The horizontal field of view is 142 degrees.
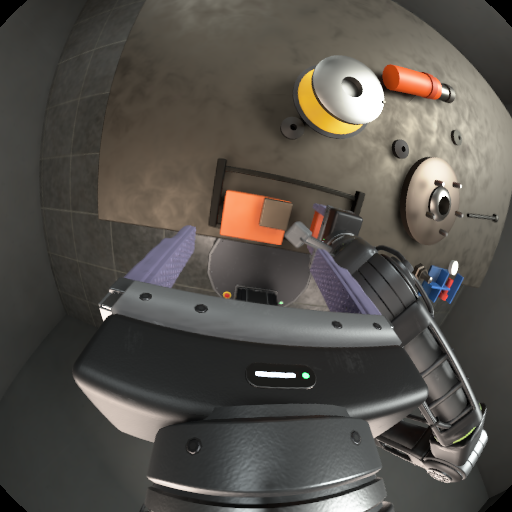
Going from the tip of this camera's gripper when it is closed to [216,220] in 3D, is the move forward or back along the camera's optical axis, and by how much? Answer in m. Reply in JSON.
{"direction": "forward", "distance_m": 0.256}

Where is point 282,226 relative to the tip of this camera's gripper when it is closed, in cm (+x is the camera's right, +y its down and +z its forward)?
(5.6, -5.6, 24.2)

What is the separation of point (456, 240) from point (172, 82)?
3.204 ft

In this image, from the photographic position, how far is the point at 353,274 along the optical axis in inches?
7.46

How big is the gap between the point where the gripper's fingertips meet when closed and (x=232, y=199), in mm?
264

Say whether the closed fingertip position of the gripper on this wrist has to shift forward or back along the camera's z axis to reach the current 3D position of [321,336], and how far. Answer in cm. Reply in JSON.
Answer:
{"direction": "back", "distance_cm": 12.1}

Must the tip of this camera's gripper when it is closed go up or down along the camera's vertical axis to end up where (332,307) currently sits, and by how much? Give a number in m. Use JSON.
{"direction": "down", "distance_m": 0.042}

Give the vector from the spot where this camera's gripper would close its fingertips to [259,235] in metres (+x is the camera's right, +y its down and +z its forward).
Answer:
(0.008, -0.039, 0.268)

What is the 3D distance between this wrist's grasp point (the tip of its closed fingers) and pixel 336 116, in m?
0.300

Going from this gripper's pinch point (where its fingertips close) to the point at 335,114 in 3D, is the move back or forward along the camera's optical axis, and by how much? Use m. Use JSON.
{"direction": "forward", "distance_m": 0.103}

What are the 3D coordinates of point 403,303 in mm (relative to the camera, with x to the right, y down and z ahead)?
(131, 42, 148)

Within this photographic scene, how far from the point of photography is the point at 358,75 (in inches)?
9.68

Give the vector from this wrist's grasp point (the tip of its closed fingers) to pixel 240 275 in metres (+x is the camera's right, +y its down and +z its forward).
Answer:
(-0.085, 0.113, 0.942)

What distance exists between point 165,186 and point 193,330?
0.451 metres

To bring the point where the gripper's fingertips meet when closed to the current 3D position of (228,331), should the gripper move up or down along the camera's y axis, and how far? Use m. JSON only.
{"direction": "down", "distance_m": 0.029}

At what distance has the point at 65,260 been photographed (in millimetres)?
1340

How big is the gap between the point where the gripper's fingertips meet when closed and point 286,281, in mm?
990

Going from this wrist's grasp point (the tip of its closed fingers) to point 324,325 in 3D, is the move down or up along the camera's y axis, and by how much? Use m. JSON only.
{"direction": "down", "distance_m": 0.031}

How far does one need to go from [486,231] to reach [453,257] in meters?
0.269

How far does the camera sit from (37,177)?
0.981m
